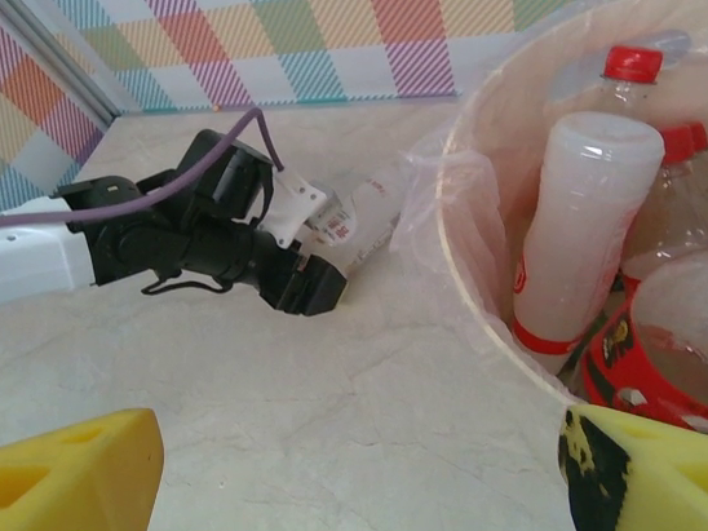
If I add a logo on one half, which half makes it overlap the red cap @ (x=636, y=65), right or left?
right
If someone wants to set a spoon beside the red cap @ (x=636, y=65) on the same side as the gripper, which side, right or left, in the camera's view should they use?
left
